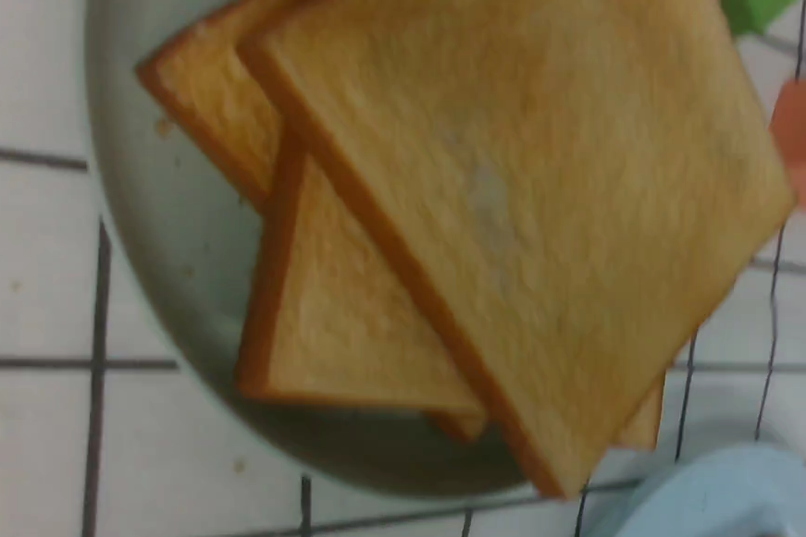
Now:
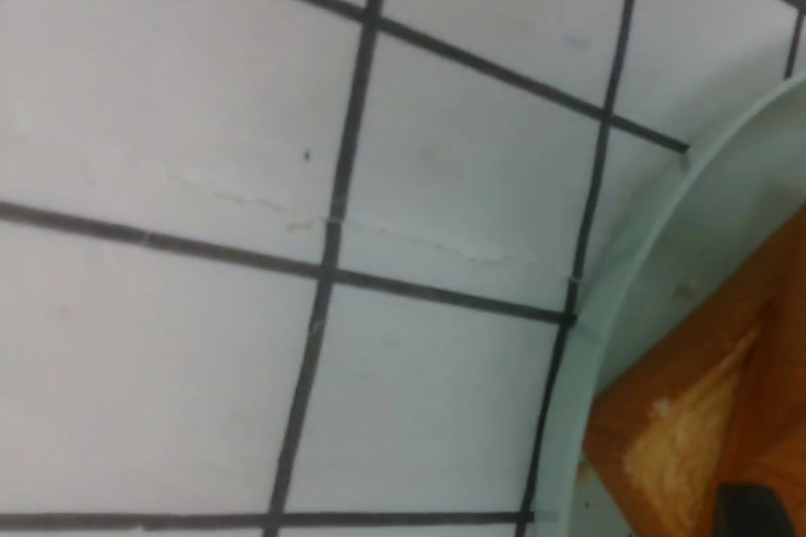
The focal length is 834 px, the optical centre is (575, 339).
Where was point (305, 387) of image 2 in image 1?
out of view
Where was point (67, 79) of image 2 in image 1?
out of view
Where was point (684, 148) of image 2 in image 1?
out of view
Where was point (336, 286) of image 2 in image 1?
out of view
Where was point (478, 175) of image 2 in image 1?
out of view
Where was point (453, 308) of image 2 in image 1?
out of view
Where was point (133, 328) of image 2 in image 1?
out of view
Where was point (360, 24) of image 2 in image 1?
out of view
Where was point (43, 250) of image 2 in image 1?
out of view
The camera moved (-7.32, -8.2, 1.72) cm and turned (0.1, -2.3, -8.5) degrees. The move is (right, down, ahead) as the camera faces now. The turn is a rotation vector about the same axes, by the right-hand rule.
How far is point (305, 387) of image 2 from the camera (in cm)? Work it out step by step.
In image 1: out of view, so can't triangulate
Depth by eye ~ 13.0 cm
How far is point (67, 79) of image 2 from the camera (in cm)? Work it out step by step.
In image 1: out of view, so can't triangulate
Depth by eye ~ 10.5 cm
